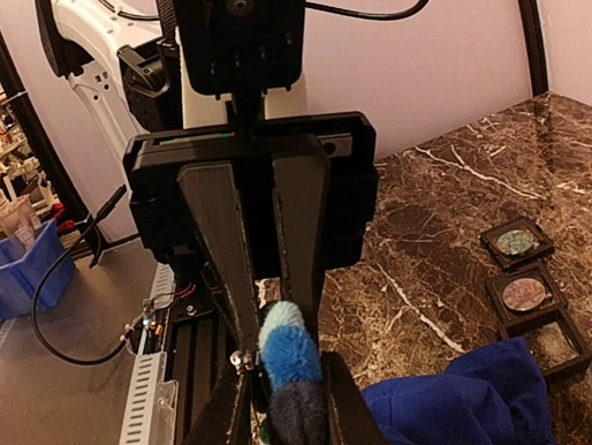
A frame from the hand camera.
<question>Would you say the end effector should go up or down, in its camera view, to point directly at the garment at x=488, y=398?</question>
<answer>down</answer>
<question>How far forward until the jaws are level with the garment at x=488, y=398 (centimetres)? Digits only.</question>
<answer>7.0</answer>
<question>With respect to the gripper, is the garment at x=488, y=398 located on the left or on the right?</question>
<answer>right</answer>
